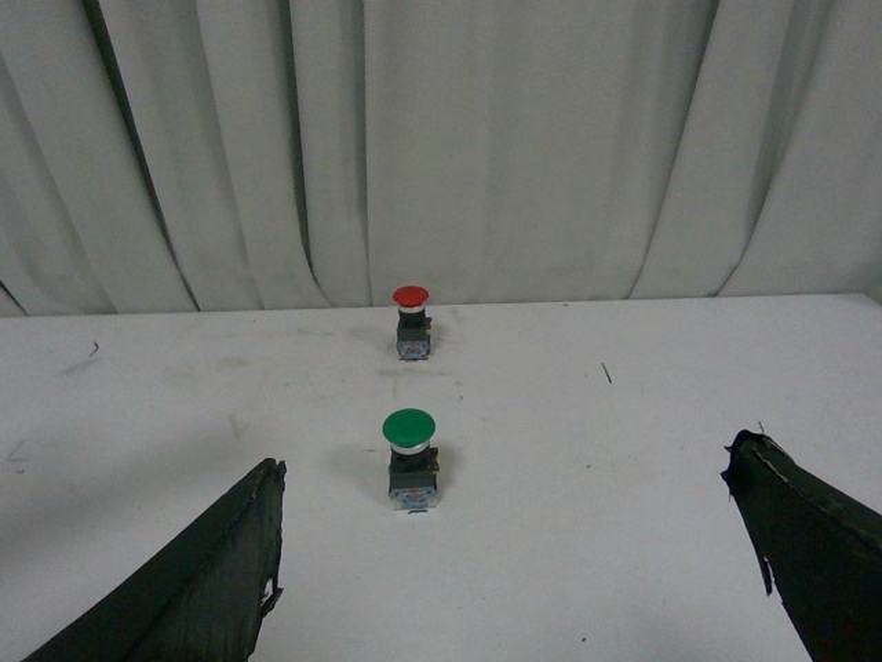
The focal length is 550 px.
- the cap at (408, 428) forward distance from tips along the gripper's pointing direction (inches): 9.4
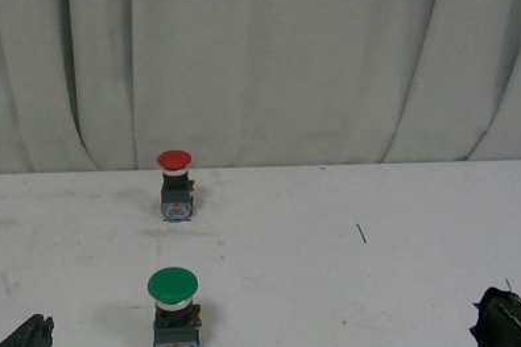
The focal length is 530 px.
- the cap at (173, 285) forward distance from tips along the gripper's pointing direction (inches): 9.4
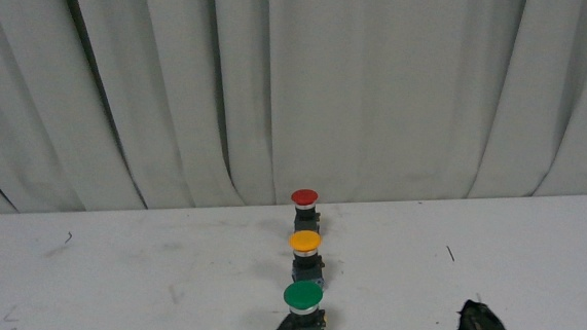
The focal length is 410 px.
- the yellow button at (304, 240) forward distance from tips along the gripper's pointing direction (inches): 12.9
